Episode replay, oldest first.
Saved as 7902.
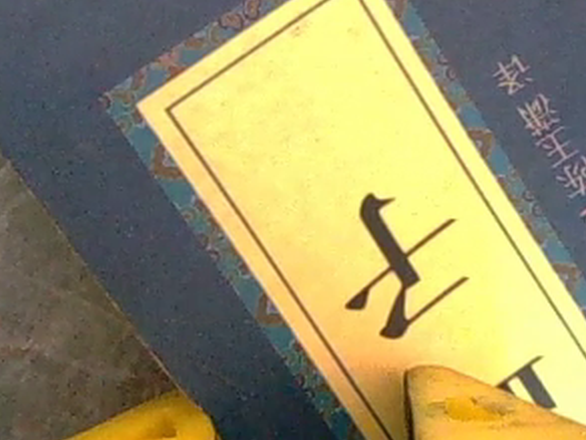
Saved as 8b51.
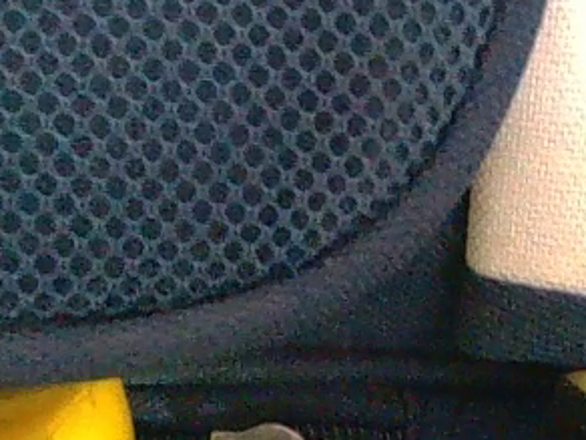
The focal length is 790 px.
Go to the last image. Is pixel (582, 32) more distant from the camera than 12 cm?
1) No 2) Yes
1

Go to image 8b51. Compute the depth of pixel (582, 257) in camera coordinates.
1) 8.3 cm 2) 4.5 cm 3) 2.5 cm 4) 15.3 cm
1

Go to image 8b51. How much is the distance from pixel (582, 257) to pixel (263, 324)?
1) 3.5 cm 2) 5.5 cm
1

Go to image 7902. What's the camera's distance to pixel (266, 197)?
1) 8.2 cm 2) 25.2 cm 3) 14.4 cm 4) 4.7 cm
1

